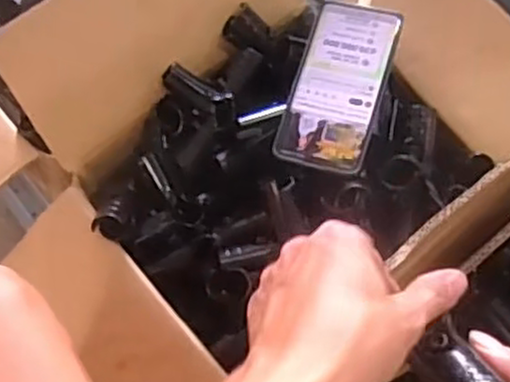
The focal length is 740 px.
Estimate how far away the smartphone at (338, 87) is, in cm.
65.0
